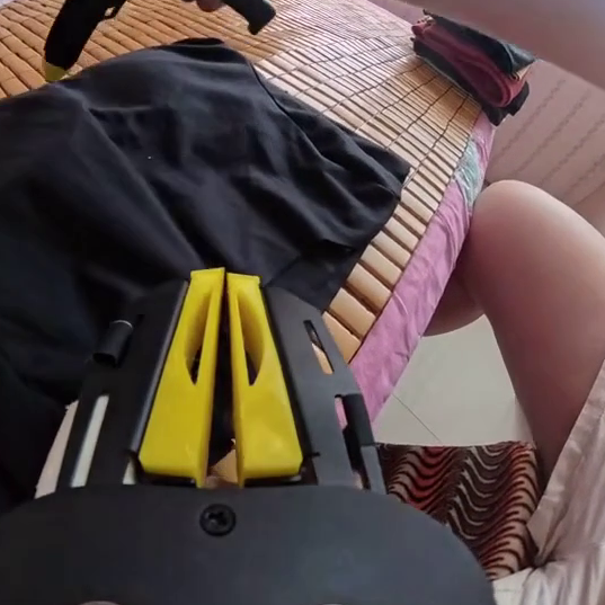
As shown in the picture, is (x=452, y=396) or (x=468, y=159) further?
(x=452, y=396)

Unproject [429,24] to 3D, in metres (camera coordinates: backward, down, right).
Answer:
(-0.618, -0.709, 0.389)

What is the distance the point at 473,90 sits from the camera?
2.275ft

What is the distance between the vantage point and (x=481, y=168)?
59.3cm

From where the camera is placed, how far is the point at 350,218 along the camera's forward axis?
29.8 cm

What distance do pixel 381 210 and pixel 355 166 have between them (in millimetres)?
56

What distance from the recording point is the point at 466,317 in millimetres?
584

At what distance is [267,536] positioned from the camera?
48 mm

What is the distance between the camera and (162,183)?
231mm

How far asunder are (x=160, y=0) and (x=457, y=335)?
4.894 feet

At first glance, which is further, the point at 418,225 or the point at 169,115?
the point at 418,225

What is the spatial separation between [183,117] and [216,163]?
2.44 inches

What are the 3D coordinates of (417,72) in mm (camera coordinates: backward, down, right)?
(-667, -567, 328)

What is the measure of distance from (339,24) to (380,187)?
29.04 inches

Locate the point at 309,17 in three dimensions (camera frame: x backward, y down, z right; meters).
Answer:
(-0.633, -0.742, 0.063)

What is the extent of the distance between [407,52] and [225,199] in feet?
2.94

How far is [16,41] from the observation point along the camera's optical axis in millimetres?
265

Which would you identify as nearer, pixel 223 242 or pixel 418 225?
pixel 223 242

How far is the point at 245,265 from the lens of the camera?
0.24 m

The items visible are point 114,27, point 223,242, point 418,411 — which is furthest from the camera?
point 418,411

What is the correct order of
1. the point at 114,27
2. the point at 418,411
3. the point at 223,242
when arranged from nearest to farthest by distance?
the point at 223,242 < the point at 114,27 < the point at 418,411

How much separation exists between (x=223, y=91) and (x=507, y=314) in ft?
1.60

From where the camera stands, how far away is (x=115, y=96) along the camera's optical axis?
9.34 inches
